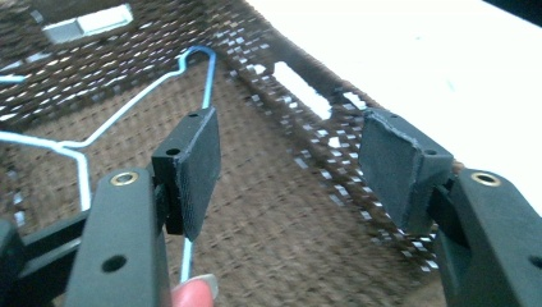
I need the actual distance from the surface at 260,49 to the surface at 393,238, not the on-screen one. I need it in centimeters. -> 22 centimeters
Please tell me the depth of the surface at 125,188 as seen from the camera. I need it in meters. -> 0.07 meters
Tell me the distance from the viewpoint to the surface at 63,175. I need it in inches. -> 11 inches
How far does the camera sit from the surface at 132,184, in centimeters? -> 7 centimeters
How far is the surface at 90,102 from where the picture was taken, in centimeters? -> 32 centimeters
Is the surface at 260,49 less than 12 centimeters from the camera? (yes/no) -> No
